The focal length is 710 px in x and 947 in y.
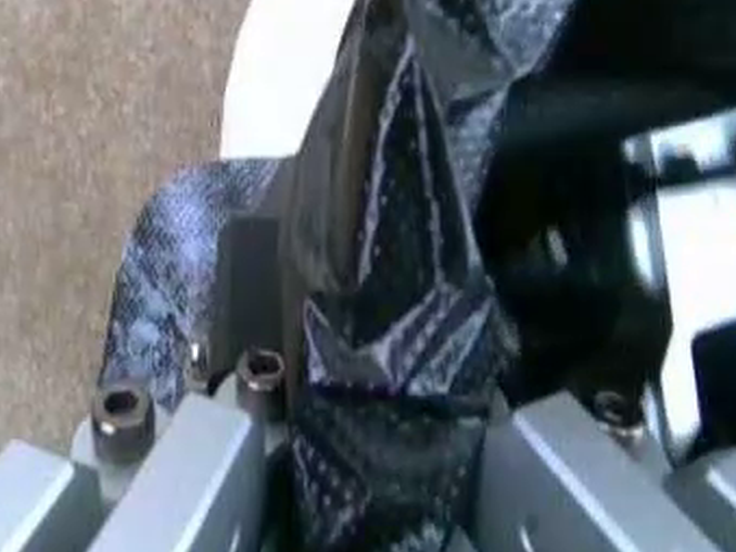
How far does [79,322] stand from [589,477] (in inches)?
14.23

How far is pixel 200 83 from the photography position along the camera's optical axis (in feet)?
1.52

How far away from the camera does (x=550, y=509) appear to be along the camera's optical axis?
0.278 feet

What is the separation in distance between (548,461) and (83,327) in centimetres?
35.7

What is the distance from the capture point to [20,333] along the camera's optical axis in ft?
1.22

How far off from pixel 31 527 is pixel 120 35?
415mm

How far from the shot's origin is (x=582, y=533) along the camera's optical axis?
81mm

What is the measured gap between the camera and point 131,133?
430 mm

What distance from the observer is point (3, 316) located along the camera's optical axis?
370 millimetres

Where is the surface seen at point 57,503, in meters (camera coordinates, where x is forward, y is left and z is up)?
(0.076, 0.035, -0.019)

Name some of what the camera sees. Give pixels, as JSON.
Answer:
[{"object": "upright trash bin", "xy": [307, 33]}]

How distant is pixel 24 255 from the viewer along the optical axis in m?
0.38

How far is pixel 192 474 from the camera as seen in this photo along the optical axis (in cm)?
7.8

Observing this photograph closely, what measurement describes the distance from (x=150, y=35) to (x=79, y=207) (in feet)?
0.35

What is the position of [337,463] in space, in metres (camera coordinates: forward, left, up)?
(0.086, 0.004, -0.017)
